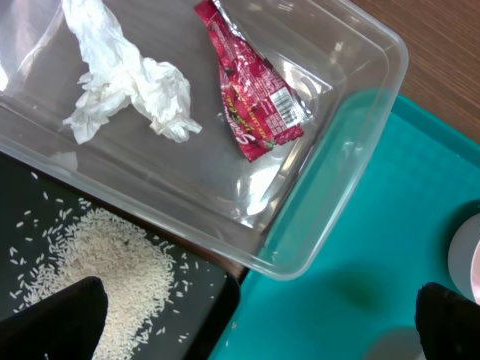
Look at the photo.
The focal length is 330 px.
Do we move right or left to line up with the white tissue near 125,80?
left
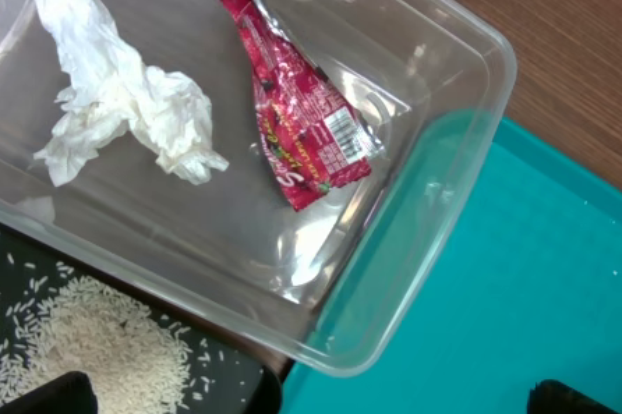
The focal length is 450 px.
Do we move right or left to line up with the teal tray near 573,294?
right
